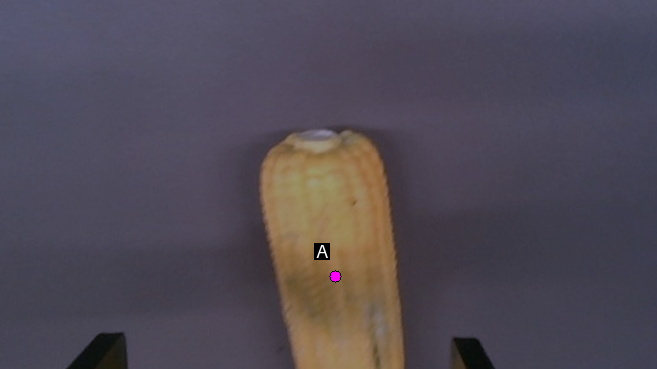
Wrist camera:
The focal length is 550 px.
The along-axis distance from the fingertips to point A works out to 4 cm.
